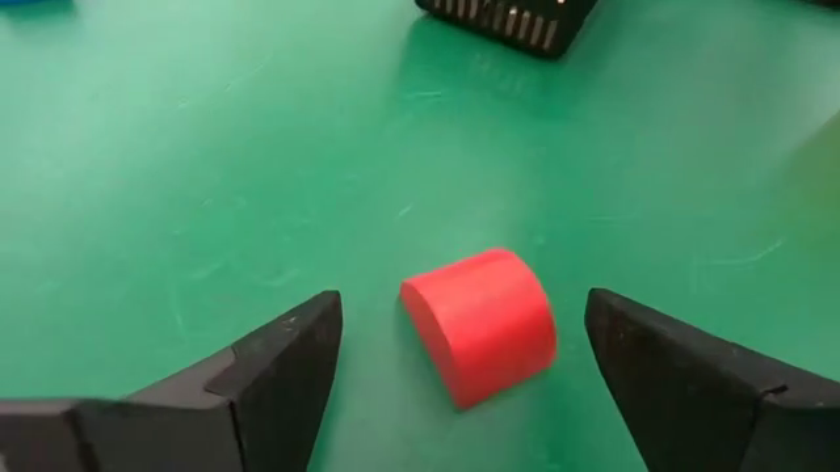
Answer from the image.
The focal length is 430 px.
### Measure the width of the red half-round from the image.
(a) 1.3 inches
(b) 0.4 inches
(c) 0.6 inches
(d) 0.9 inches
(a)

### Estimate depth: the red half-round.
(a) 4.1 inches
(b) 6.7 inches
(a)

